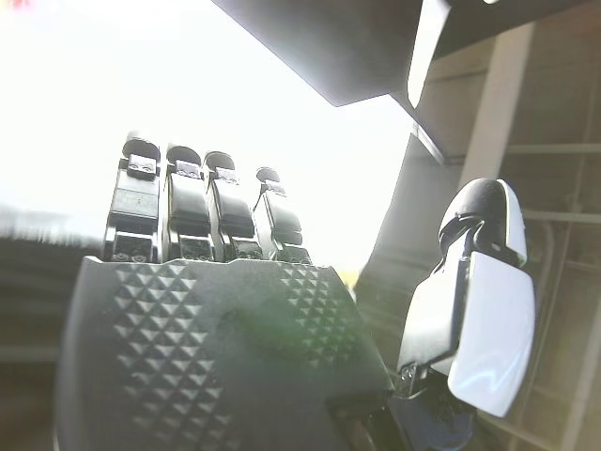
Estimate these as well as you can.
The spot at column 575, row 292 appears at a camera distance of 187.0 centimeters.
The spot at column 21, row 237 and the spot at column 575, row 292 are 249.6 centimeters apart.
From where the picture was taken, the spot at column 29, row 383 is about 49.6 centimeters away.
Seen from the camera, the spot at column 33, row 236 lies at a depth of 36.0 centimeters.
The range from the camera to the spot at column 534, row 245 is 194.7 centimeters.
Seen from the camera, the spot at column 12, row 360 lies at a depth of 46.7 centimeters.
